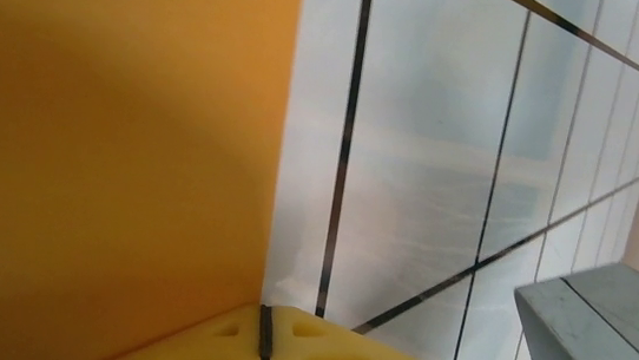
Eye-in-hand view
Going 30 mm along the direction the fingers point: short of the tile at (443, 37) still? yes
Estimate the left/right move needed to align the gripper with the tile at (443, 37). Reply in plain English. It comes to 48 mm to the right.
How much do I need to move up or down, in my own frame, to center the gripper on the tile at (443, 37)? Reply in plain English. A correction of 46 mm up.
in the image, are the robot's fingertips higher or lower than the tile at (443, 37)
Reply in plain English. In the image, the robot's fingertips appear lower than the tile at (443, 37).
